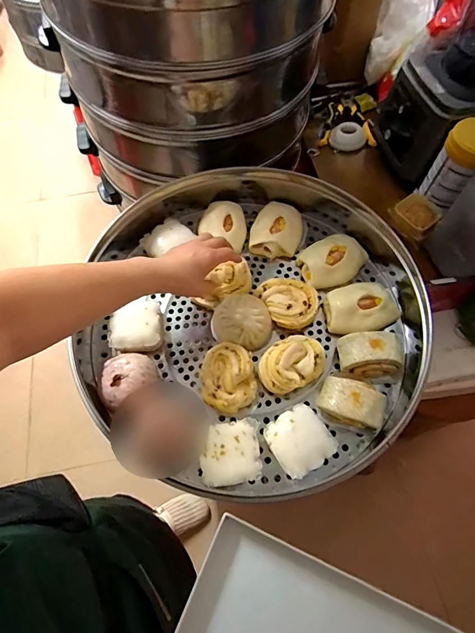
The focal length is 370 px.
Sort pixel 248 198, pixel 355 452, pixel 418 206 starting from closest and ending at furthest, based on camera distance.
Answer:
pixel 355 452
pixel 248 198
pixel 418 206

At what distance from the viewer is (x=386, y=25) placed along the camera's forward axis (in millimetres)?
946

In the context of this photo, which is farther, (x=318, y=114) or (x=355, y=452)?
(x=318, y=114)

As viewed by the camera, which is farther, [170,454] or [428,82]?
[428,82]

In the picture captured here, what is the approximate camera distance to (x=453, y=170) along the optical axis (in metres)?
0.736

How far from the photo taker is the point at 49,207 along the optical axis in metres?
1.767

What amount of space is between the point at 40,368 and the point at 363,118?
1.325m

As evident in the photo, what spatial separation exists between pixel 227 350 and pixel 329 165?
0.648m

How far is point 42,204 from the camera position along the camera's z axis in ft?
5.770

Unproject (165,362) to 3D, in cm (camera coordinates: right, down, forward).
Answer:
(-11.5, 7.4, 59.3)

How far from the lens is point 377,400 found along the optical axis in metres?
0.517

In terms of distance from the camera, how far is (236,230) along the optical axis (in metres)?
0.670

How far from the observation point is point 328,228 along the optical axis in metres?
0.712

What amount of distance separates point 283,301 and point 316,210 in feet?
0.769

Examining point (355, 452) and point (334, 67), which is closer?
point (355, 452)

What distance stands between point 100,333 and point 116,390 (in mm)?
105

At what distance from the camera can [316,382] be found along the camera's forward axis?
1.910ft

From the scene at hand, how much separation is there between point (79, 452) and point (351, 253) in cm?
111.7

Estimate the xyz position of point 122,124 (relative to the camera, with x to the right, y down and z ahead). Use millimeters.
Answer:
(-212, -353, 684)

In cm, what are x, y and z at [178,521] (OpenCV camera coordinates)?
(-18.2, 63.0, 114.6)

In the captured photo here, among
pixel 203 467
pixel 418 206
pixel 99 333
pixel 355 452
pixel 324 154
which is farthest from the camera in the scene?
pixel 324 154

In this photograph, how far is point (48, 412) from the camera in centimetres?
132.7

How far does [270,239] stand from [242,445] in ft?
1.146
